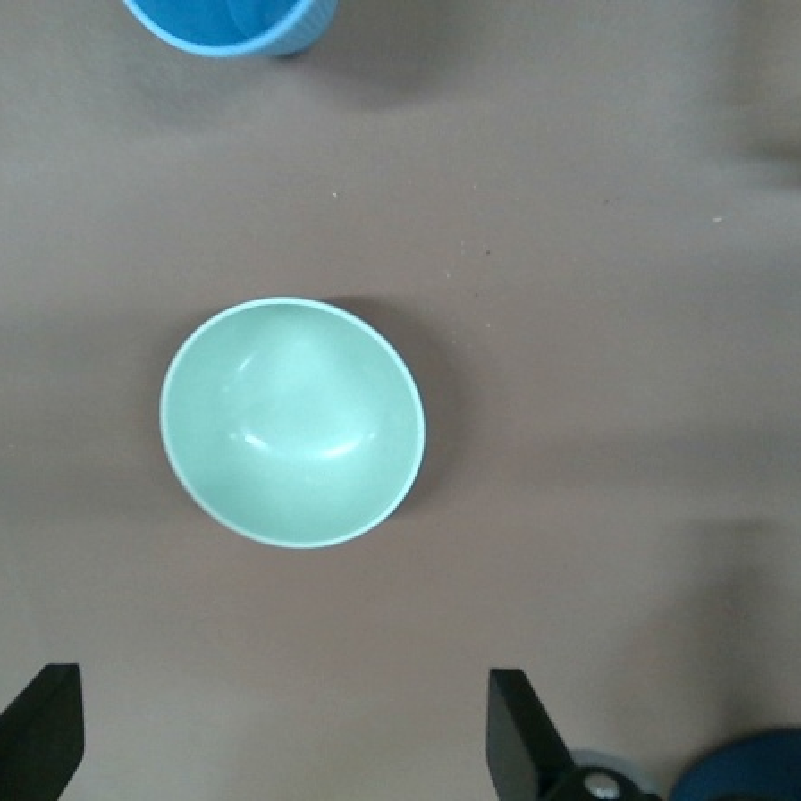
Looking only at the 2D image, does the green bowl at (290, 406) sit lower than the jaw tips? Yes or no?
No.
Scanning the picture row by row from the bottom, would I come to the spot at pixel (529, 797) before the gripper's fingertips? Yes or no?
Yes.
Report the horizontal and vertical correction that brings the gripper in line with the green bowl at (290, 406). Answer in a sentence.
Jog 1.4 centimetres left and 4.6 centimetres up.
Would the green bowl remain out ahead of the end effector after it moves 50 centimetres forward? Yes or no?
no
